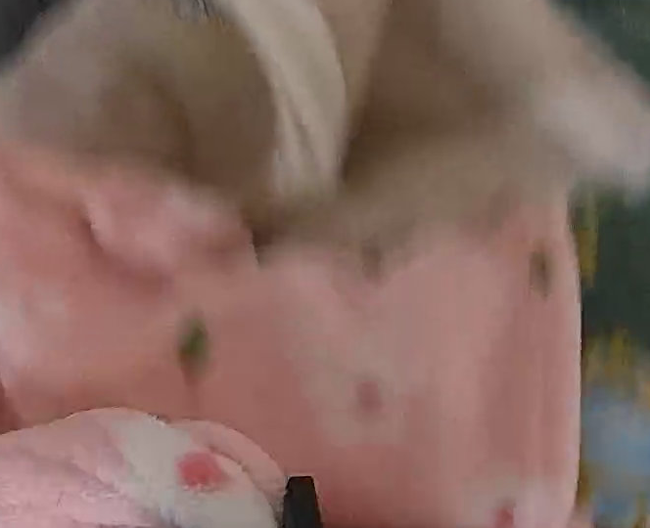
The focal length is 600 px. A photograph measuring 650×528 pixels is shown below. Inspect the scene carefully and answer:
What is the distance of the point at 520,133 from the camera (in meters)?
0.309

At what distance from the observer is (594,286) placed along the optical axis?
0.923ft

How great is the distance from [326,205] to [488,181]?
0.288 feet

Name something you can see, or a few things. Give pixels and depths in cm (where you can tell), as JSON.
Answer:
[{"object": "pink garment", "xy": [336, 351]}, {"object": "beige garment", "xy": [336, 38], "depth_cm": 26.6}]

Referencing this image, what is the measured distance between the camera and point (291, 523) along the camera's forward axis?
0.317 ft

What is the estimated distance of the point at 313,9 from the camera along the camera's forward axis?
0.840 feet

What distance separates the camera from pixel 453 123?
0.326m

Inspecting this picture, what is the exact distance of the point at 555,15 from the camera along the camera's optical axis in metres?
0.314

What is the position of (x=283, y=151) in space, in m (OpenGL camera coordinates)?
(-0.017, 0.047, -0.248)

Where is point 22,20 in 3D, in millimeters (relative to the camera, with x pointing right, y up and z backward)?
(-166, 145, -293)

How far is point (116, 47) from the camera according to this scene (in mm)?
278

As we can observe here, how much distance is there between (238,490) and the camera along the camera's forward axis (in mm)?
100

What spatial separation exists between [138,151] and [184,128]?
0.088ft

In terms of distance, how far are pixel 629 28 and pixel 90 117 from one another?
0.339 m

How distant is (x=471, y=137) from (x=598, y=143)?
2.80 inches
